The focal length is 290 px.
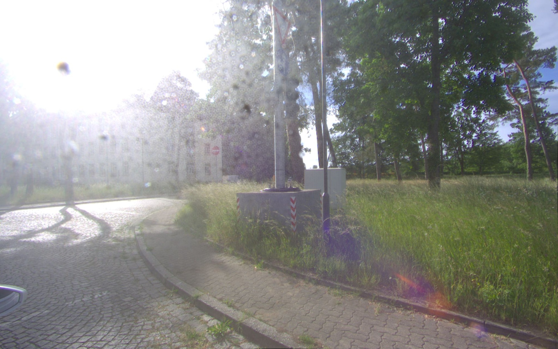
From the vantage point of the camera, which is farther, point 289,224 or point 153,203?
point 153,203

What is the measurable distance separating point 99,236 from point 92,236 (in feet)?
0.71

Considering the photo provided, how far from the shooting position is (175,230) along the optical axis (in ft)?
27.6

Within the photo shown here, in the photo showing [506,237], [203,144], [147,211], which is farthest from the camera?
[203,144]

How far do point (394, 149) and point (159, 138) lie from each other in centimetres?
3659

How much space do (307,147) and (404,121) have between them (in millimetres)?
9496

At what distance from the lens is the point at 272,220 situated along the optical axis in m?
5.55

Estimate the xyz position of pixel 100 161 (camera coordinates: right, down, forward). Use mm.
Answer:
(-29582, -2907, 47178)

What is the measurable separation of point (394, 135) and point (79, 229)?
14978 mm

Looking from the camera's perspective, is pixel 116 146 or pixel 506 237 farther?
pixel 116 146

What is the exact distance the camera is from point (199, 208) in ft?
29.6

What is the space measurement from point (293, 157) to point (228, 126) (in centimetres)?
786

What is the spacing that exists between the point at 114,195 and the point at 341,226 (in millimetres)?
22930

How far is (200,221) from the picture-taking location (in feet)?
26.7

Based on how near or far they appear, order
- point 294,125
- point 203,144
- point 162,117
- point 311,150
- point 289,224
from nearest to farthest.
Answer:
point 289,224, point 294,125, point 311,150, point 162,117, point 203,144

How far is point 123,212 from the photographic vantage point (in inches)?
534

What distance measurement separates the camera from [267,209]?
5.67 m

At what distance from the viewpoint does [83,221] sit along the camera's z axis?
35.8 feet

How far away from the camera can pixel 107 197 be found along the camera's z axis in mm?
22338

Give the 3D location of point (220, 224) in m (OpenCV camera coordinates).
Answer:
(-1.31, 0.95, 6.31)

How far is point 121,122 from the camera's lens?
44523 mm

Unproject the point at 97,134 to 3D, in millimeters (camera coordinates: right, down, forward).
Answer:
(-30182, -7188, 47438)

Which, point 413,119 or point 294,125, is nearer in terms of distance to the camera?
point 294,125
